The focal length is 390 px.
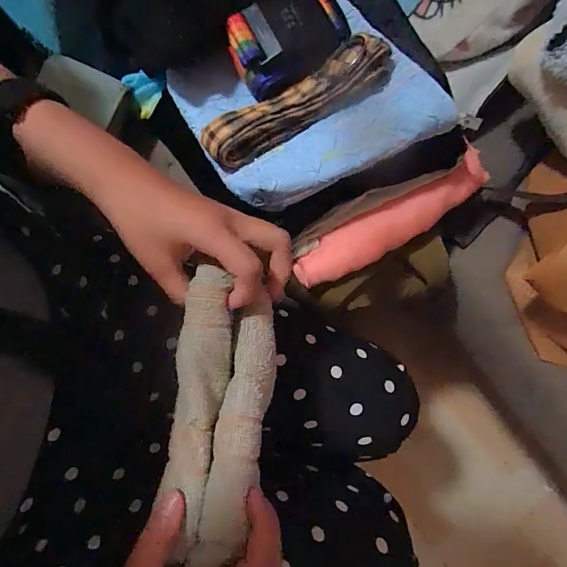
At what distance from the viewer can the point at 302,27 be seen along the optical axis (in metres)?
0.35

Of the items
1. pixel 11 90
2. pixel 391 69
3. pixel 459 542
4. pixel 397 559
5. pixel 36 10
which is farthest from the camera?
pixel 459 542

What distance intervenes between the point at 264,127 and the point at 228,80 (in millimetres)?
105

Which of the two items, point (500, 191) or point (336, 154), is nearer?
point (336, 154)

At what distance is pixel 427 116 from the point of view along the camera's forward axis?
32.6cm

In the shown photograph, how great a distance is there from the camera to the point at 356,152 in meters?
0.32

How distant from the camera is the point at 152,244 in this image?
0.814 feet

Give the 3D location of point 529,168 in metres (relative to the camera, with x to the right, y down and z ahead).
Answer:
(0.280, -0.131, 0.445)

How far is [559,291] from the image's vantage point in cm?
34.0

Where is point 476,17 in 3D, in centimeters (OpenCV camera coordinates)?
(20.1, -27.7, 40.6)

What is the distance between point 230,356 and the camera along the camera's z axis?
0.25m

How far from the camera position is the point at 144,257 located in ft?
0.83

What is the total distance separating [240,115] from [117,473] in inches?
12.81

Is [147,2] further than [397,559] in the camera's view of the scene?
Yes

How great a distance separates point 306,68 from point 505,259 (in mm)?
308

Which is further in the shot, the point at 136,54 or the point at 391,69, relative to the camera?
the point at 136,54

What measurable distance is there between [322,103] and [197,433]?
28.5 cm

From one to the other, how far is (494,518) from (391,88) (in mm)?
822

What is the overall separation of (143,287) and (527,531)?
0.89 metres

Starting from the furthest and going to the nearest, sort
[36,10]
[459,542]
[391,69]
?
[459,542] → [36,10] → [391,69]

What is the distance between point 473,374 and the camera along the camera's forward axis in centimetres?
75.6

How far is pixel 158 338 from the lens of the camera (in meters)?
0.35

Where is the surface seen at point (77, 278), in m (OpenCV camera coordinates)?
(-0.173, -0.004, 0.328)
